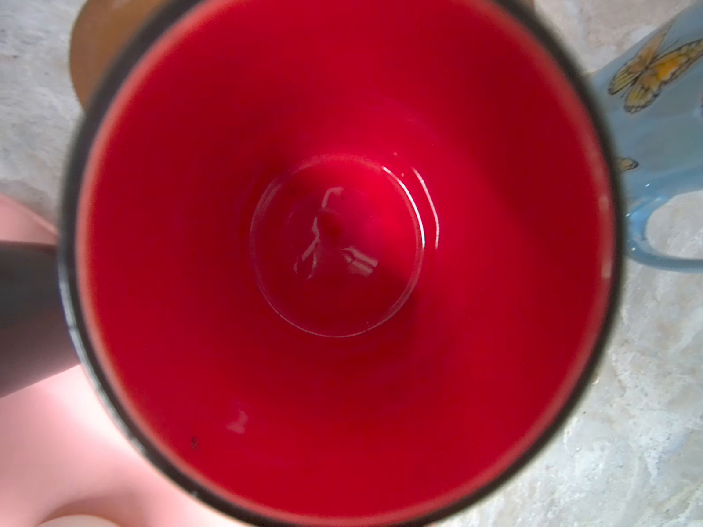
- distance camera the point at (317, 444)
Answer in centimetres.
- Roughly 7cm
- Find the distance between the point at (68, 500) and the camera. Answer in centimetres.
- Roughly 19cm
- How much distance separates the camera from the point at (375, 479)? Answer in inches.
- Roughly 2in
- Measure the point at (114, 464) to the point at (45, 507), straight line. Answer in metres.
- Roughly 0.06m
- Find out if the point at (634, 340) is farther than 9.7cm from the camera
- Yes
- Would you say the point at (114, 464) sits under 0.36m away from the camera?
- Yes
